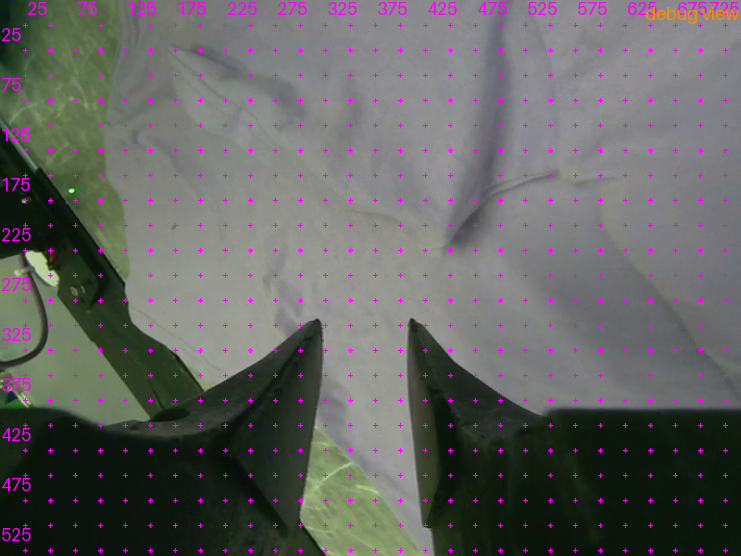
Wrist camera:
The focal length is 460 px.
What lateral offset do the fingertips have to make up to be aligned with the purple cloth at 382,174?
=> Right: 0.006 metres
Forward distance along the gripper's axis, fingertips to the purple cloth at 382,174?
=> 0.075 metres
